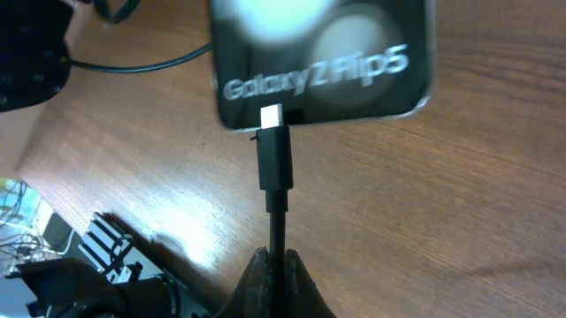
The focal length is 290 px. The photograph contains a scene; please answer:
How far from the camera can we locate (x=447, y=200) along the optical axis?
0.839 ft

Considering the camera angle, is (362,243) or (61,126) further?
(61,126)

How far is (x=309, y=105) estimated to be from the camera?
0.088m

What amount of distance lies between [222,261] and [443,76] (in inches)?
12.39

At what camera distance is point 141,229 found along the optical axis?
41.5 cm

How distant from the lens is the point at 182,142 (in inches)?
16.58

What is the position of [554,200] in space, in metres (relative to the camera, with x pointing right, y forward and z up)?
(0.216, 0.224, -0.033)

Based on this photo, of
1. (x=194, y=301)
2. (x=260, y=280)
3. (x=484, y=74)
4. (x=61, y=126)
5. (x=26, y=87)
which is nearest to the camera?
(x=260, y=280)

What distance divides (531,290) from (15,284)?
0.388m

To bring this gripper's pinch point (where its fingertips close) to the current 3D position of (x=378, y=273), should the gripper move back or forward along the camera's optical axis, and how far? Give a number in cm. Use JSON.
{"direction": "forward", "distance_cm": 17.2}

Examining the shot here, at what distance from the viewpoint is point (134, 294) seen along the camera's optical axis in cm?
28.8

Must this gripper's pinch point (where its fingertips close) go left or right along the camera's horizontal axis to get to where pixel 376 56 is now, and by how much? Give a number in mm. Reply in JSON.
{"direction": "right", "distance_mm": 27}

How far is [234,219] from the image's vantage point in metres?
0.349

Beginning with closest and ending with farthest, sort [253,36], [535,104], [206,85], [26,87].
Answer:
[253,36]
[26,87]
[535,104]
[206,85]

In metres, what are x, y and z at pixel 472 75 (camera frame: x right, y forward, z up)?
(0.184, 0.272, 0.079)

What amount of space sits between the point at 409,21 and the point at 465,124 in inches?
9.21

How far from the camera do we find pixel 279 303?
7.7 cm

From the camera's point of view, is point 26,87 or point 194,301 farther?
point 194,301

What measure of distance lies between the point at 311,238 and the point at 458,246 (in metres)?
0.133

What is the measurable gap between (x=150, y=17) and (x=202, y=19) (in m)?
0.143

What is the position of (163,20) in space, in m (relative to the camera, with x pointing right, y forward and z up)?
(-0.215, 0.522, 0.252)

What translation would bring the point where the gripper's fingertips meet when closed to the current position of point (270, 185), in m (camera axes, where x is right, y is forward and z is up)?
(-0.003, 0.001, 0.026)

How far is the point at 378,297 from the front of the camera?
26.1 cm

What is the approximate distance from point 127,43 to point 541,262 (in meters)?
0.672

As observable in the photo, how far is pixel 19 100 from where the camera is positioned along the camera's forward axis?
15.7 cm

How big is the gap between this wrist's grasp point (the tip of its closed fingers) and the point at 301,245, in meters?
0.219

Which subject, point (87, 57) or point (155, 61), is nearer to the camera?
point (155, 61)
